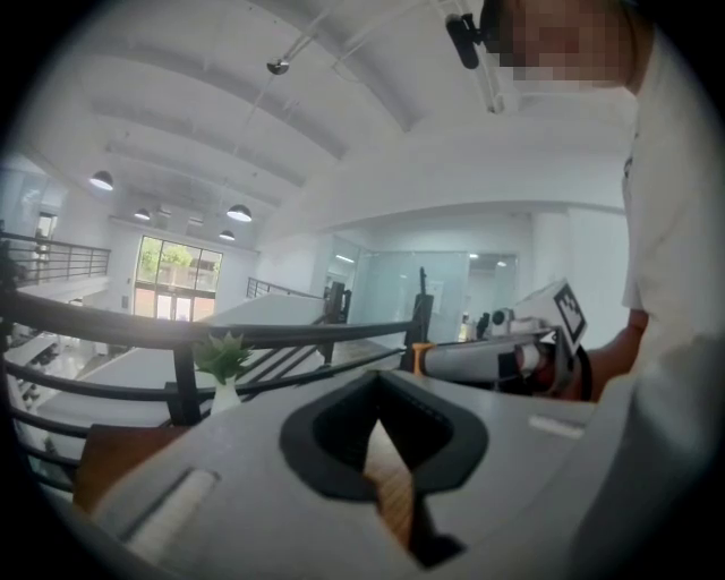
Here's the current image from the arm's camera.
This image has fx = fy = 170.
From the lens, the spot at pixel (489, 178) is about four feet away.
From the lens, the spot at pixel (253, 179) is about eleven feet away.
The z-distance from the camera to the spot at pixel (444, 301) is eleven feet.
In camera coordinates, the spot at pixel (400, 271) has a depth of fourteen feet.
